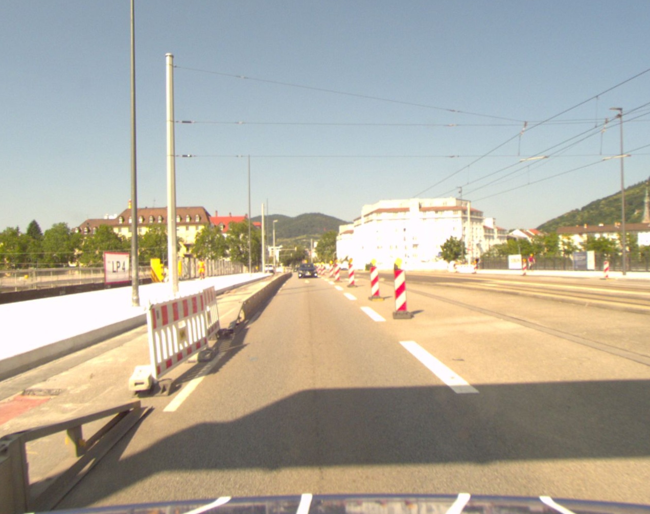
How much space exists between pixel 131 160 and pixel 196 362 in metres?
9.57

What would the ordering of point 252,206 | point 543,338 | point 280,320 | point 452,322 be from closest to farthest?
point 543,338, point 452,322, point 280,320, point 252,206

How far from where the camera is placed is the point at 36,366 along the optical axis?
24.5ft

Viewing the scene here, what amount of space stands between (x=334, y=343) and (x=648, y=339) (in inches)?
215

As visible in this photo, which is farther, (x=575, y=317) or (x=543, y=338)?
(x=575, y=317)

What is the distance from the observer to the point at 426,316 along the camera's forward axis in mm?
12401

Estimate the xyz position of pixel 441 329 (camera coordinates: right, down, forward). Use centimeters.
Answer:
(253, 159, 1030)

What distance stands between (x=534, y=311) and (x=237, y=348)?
8.05 metres

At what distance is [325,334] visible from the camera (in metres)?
10.1

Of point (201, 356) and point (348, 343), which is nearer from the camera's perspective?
point (201, 356)

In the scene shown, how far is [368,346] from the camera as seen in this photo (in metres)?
8.59

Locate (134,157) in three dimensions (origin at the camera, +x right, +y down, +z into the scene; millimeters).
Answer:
(-6000, -3099, 14329)

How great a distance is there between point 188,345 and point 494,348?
5085 mm

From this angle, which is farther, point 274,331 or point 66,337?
point 274,331

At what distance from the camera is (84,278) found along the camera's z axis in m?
21.7

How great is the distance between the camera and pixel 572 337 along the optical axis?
352 inches

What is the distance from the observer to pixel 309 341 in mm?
9313

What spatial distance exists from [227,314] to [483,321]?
24.6 ft

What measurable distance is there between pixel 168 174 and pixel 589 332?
50.0 ft

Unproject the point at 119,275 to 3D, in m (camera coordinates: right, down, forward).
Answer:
(-11.56, 1.02, 25.51)

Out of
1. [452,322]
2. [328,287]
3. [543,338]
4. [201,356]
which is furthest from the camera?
[328,287]

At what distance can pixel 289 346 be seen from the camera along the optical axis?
8809 millimetres

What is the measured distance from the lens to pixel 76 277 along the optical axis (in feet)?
68.7
